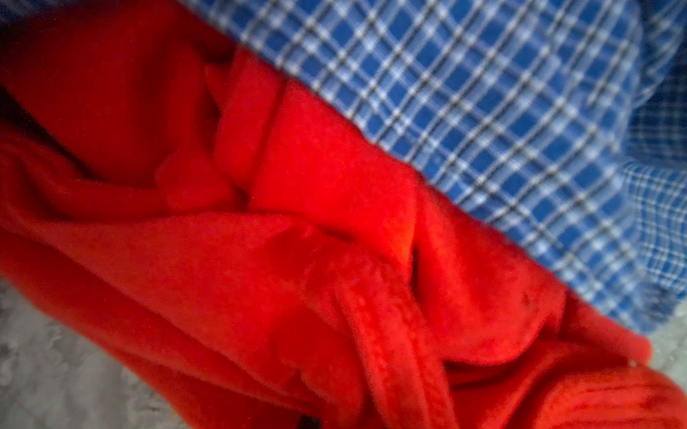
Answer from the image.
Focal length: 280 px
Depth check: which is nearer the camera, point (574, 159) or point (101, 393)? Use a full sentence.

Comparing point (574, 159) with point (101, 393), the nearer to the camera is point (574, 159).

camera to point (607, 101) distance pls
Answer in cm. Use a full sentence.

In this image, the depth of point (607, 101) is roughly 6.2 cm.

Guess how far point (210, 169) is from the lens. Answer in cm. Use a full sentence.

From the viewpoint of this photo, point (210, 169) is 6.2 cm away.

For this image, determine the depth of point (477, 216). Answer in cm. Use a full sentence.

Point (477, 216) has a depth from the camera of 6.1 cm.

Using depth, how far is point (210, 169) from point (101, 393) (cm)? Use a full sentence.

Point (210, 169) and point (101, 393) are 8.7 cm apart.

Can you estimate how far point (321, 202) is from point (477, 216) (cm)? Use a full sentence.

The straight-line distance between point (477, 216) and point (321, 202) is 3.5 cm.

